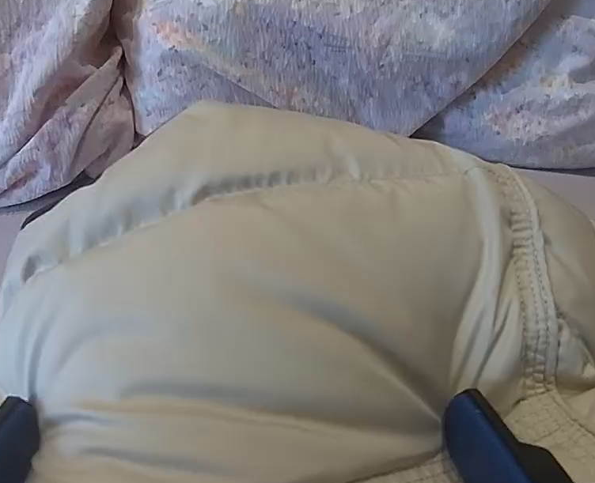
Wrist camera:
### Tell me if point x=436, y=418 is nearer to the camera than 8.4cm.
no

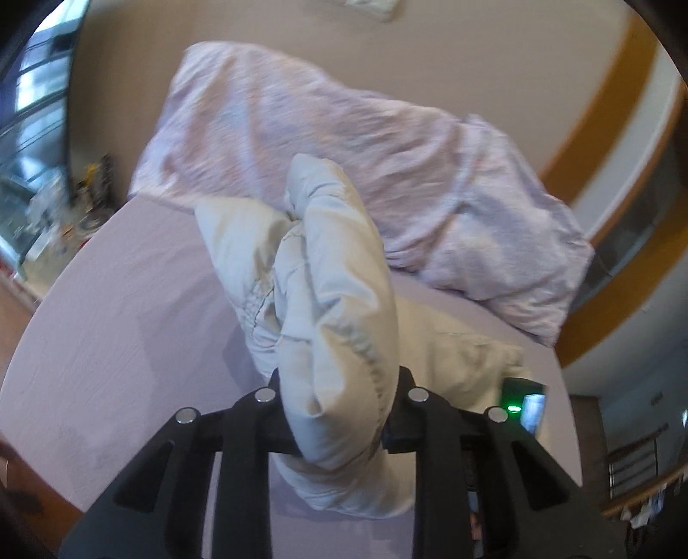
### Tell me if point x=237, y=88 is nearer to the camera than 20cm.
no

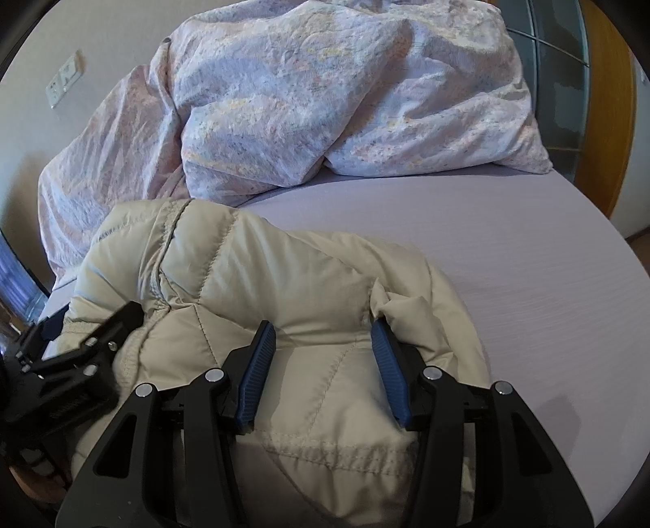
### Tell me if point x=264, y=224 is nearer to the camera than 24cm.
yes

